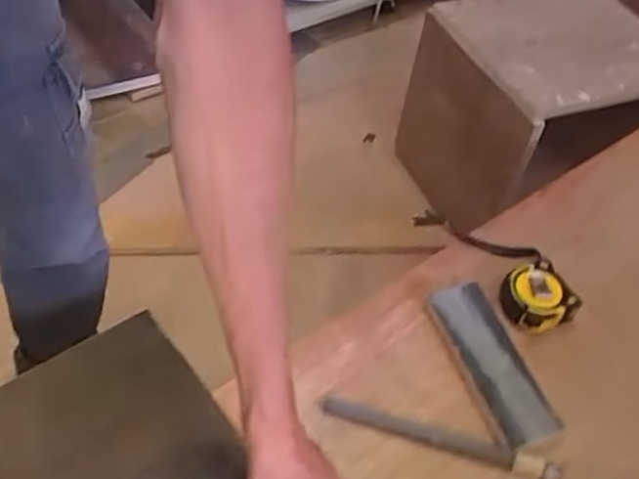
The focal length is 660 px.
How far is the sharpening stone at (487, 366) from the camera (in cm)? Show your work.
Edges: (442, 288), (537, 445)
Real span ≈ 18.8 cm
Span in pixels = sqrt((537 - 442)^2 + (445 - 288)^2) = 184 px
Distance = focal length * real span / span in pixels = 660 * 18.8 / 184 = 67.4 cm
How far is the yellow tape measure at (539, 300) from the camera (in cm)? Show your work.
Edges: (511, 269), (558, 325)
Real span ≈ 7.9 cm
Span in pixels = sqrt((558 - 511)^2 + (325 - 269)^2) = 73 px
Distance = focal length * real span / span in pixels = 660 * 7.9 / 73 = 71.4 cm
